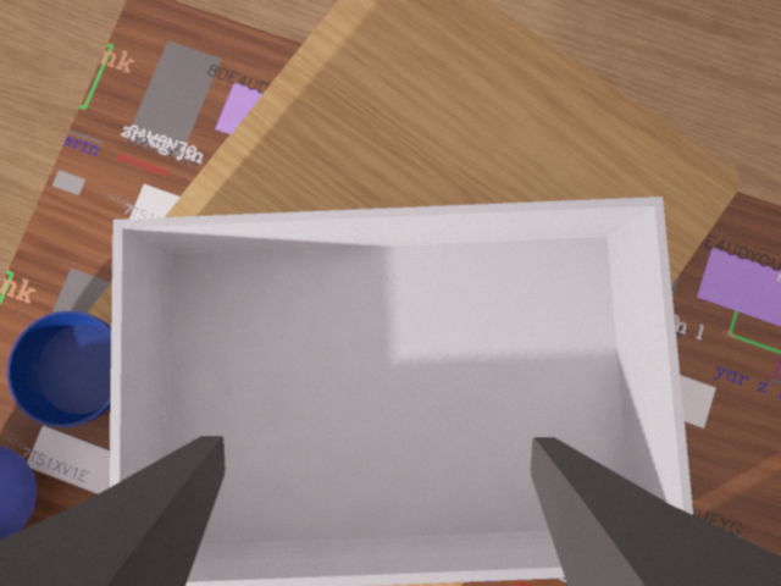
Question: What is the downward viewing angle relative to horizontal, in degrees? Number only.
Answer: 83

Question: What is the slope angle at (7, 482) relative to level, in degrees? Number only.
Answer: 65

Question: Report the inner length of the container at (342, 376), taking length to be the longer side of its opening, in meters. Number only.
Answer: 0.256

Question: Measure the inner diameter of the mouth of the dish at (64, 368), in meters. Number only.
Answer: 0.060

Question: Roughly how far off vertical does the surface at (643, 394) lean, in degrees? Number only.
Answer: 0

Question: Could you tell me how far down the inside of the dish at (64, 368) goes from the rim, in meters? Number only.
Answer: 0.020

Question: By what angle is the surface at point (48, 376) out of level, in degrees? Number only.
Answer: 0

